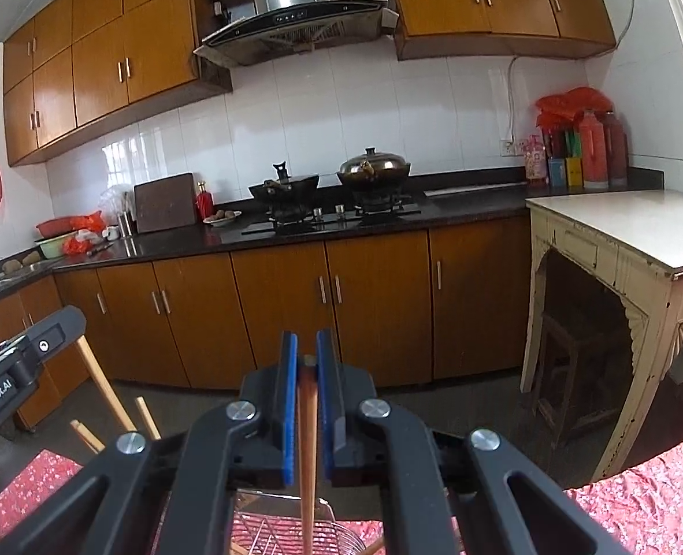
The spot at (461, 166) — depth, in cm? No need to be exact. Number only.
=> 167
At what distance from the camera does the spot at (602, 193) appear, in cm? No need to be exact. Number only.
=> 108
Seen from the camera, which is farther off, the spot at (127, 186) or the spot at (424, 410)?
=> spot at (127, 186)
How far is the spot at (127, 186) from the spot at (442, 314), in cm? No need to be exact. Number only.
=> 191
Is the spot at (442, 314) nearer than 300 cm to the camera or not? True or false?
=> true
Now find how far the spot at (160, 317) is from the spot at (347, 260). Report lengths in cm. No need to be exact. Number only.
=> 89
